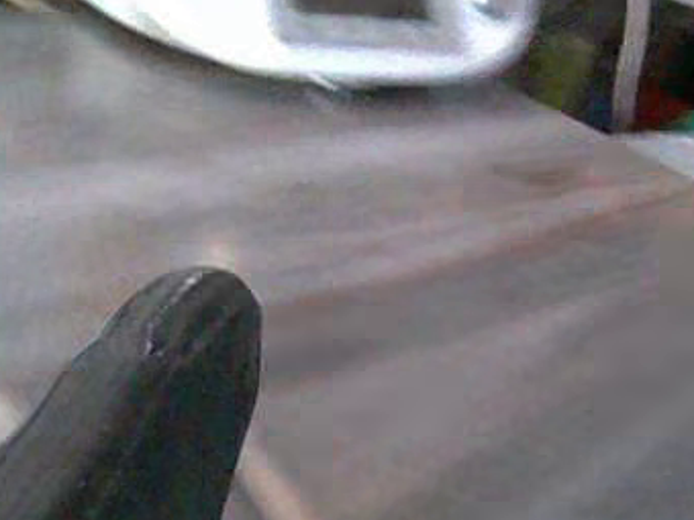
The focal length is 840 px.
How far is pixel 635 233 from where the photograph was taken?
14.46 inches

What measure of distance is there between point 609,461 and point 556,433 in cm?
1.7

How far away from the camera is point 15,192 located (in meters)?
0.32

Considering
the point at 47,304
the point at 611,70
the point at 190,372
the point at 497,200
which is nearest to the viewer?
the point at 190,372

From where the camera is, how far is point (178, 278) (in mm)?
96

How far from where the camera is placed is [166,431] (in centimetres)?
7.5

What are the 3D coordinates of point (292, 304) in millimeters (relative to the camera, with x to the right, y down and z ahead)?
(-16, 14, 269)

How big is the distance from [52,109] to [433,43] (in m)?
0.21

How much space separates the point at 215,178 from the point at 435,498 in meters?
0.20

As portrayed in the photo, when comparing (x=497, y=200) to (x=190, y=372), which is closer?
(x=190, y=372)

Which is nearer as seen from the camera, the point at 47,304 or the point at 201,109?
the point at 47,304

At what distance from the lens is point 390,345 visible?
0.835 ft

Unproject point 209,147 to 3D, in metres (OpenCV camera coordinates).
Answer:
(-0.060, -0.050, 0.385)

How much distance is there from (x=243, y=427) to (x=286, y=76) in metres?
0.37

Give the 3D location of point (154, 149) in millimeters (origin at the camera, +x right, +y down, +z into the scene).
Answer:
(-82, -48, 375)

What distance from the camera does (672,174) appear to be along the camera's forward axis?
45.5 cm

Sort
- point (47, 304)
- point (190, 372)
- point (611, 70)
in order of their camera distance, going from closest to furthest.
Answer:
point (190, 372)
point (47, 304)
point (611, 70)

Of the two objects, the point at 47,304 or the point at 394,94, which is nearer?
the point at 47,304

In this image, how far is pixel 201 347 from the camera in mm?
84

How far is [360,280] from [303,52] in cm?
19.9

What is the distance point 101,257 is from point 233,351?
0.647 ft

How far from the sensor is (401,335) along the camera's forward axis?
260mm

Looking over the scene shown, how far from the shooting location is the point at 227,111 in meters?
0.43
